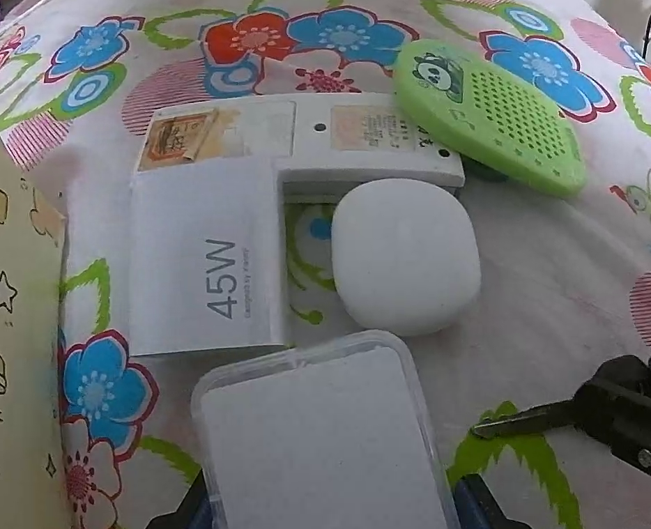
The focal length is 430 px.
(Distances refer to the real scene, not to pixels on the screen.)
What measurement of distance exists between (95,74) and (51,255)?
5.69 inches

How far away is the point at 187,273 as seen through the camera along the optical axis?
4.55 inches

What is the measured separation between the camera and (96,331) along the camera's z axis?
5.49 inches

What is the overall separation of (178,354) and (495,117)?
5.61 inches

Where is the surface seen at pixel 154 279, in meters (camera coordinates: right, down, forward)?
(-0.049, 0.002, 0.116)

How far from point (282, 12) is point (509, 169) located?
0.180 meters

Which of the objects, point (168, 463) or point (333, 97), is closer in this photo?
point (168, 463)

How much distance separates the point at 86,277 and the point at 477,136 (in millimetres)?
155

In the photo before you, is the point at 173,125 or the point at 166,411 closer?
the point at 166,411

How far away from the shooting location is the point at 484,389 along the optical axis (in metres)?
0.126

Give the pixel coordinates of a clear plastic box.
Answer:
(334, 506)

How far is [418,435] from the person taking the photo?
0.093m

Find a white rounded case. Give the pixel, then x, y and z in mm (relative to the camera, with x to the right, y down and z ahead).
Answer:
(407,258), at (25, -2, 130)

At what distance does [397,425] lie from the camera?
0.094 m

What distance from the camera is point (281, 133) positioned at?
0.502ft

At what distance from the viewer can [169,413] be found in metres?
0.125

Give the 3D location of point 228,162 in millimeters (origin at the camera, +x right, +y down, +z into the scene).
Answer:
(-29, -32, 126)

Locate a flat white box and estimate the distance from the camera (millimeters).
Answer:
(297, 136), 152 millimeters

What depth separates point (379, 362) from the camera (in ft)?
0.334
